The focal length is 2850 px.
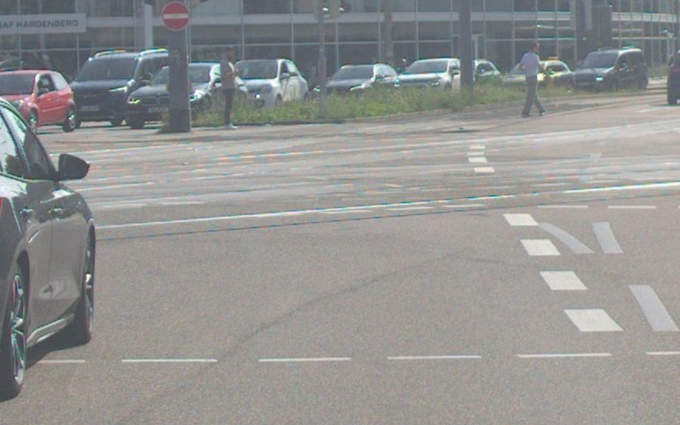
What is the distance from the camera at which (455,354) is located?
15454mm

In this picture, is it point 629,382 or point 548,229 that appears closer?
point 629,382

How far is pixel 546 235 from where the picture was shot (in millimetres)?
24188

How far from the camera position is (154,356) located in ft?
50.3

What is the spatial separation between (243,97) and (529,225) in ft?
128

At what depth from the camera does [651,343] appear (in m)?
16.1

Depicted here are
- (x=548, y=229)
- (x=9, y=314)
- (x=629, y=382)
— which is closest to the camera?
(x=9, y=314)

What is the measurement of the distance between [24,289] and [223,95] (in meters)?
52.9

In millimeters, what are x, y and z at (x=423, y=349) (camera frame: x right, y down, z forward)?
(460, 749, 15714)

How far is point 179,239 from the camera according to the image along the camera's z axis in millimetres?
23956

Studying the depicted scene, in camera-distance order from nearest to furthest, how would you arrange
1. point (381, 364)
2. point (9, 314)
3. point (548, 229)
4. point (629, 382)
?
point (9, 314) → point (629, 382) → point (381, 364) → point (548, 229)

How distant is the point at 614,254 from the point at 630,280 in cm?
205

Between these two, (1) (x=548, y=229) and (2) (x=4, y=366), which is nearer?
(2) (x=4, y=366)

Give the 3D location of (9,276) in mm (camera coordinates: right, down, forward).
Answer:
(-1422, 272, 12306)

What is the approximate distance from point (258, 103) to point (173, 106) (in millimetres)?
2003

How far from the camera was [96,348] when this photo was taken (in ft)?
50.5

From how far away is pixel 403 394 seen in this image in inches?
531

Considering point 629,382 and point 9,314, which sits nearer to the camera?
point 9,314

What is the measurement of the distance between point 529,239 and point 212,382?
10.1 m

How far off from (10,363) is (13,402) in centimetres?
34

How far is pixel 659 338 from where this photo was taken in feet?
53.7

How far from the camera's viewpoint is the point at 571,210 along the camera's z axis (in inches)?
1068

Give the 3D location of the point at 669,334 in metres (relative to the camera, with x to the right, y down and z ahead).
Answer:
(1.90, 0.70, 16.36)
